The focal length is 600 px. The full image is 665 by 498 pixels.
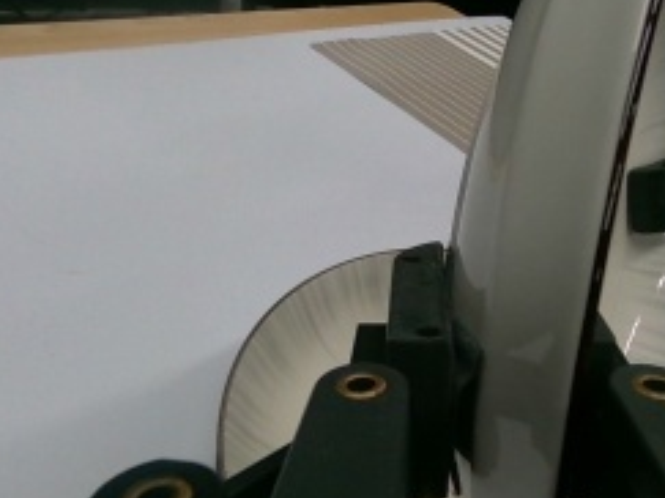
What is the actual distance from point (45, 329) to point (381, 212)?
18.0 cm

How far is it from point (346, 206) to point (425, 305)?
10.26 inches

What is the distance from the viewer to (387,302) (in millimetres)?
253

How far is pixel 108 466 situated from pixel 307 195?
0.184 metres

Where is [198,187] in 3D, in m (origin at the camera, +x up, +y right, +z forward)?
(0.034, -0.072, 0.341)

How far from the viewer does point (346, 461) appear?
2.39 inches

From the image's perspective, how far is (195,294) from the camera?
280mm

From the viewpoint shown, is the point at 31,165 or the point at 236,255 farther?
the point at 31,165

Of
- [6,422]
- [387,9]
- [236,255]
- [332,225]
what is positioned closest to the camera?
[6,422]

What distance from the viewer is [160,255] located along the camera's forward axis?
0.295 meters

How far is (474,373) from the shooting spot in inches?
3.10

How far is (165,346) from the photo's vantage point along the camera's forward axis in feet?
0.838

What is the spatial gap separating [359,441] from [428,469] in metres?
0.021

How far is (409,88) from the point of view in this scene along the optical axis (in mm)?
485

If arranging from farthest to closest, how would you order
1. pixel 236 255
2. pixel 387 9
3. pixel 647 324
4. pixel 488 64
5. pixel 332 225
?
pixel 387 9
pixel 488 64
pixel 332 225
pixel 236 255
pixel 647 324

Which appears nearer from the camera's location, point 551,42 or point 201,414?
point 551,42

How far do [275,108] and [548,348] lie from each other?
0.378 m

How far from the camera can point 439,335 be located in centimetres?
8.2

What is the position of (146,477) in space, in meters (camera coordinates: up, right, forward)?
(-0.024, -0.019, 0.064)

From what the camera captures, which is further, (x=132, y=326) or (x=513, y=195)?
(x=132, y=326)

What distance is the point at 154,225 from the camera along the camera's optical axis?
0.312 meters

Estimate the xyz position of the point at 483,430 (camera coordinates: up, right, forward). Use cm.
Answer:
(-2.5, 2.0, 7.8)

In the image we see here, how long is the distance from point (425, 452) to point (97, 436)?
6.87 inches
